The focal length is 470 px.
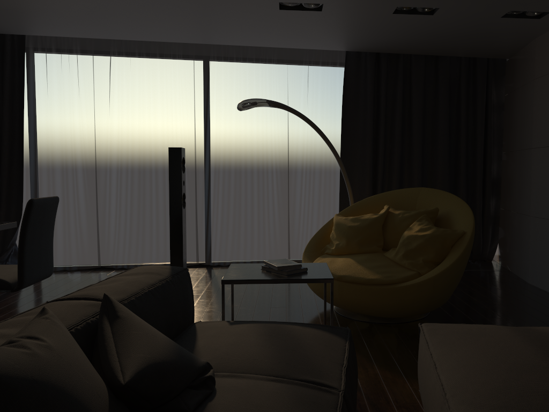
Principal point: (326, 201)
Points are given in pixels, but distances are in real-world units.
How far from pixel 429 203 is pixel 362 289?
115cm

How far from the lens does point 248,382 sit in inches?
61.4

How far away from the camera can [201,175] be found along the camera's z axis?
18.3ft

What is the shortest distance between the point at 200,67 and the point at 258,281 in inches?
148

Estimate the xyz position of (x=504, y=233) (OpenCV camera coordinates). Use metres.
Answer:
(2.17, 0.39, 5.76)

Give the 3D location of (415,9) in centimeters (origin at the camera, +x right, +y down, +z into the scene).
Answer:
(77, -166, 407)

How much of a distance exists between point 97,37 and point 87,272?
8.37 feet

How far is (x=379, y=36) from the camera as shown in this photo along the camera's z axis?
4.74 meters

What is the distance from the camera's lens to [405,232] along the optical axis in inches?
147

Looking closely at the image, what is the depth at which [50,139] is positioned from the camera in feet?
17.1

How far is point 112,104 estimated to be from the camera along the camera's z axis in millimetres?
5297

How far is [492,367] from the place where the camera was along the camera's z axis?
1729 mm

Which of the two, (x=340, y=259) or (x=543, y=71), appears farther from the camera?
(x=543, y=71)

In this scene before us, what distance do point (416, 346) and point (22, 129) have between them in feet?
15.3

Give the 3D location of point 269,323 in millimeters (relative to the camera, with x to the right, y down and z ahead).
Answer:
(-265, 567, 2185)

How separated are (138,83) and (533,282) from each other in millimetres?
4825

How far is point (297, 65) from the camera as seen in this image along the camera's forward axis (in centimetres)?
571

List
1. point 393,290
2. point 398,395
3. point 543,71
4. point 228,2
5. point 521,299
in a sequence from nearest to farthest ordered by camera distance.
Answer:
point 398,395
point 393,290
point 228,2
point 521,299
point 543,71

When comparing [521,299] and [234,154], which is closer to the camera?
[521,299]

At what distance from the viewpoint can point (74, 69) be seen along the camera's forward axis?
5239 millimetres

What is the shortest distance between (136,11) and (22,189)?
2.48 metres

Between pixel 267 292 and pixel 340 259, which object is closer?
pixel 340 259

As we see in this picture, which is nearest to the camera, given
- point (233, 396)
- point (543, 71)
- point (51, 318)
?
point (51, 318)
